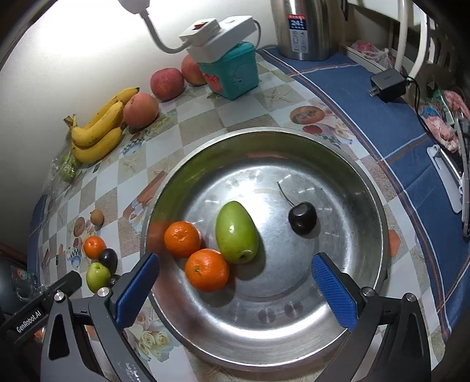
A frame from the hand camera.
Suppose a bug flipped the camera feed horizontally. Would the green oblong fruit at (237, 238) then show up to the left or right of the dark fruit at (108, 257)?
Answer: left
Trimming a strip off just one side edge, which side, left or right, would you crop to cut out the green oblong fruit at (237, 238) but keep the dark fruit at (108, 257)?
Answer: right
